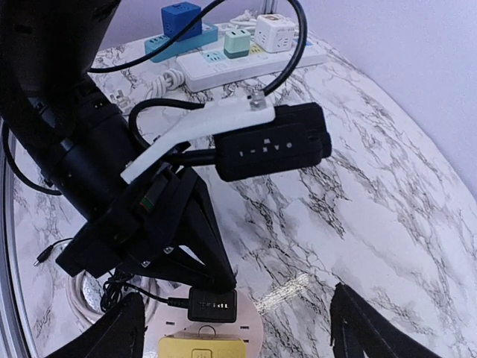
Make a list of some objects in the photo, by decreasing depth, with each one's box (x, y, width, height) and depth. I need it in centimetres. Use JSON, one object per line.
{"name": "white coiled cable", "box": [230, 10, 26, 23], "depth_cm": 57.1}
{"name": "teal power strip", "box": [145, 24, 73, 39], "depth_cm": 47.4}
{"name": "white plug adapter", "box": [255, 14, 41, 39], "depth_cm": 40.1}
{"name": "white power strip", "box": [177, 39, 149, 53], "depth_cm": 39.7}
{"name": "blue cube", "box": [162, 2, 40, 39], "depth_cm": 39.1}
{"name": "white coiled cable", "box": [156, 69, 30, 29], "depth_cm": 39.0}
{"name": "black cable", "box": [34, 238, 39, 29], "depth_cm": 23.6}
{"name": "black cable", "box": [100, 270, 89, 43], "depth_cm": 21.7}
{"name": "white coiled cable", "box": [66, 271, 92, 58], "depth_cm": 21.4}
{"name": "white power strip", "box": [146, 285, 118, 73], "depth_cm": 19.9}
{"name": "black cable", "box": [162, 149, 54, 18], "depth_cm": 12.4}

